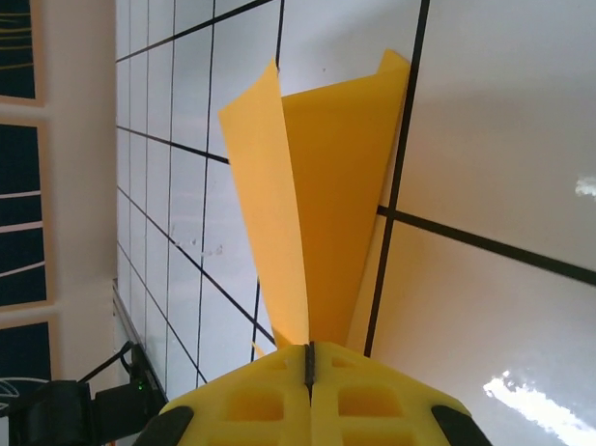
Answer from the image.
**Could you estimate how far point (200, 419) is from the camera? Reply in plain English.**
Estimated at 2.4 in.

**Could you work out the distance between point (79, 192) and the paper near (331, 202)? Reply in plain English.**
They're about 25.5 in apart.

**Need depth of the paper near (331, 202) from the camera. Reply in plain English.**
Roughly 5.8 in from the viewpoint.

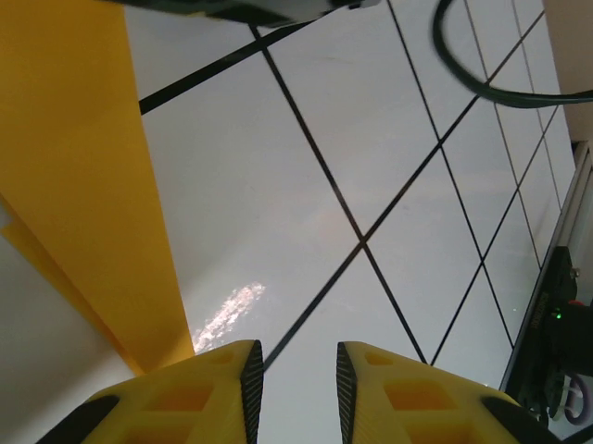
**Could you estimate how far the worktop near (241, 231) is from the camera? Reply in plain English.**
Estimated at 5.3 in.

**Could you work out the distance between the worktop near (241, 231) and point (292, 304)? Reply in plain English.**
They're about 1.5 in apart.

**Need depth of point (456, 382) from the camera. Reply in plain English.**
Roughly 2.7 in from the viewpoint.

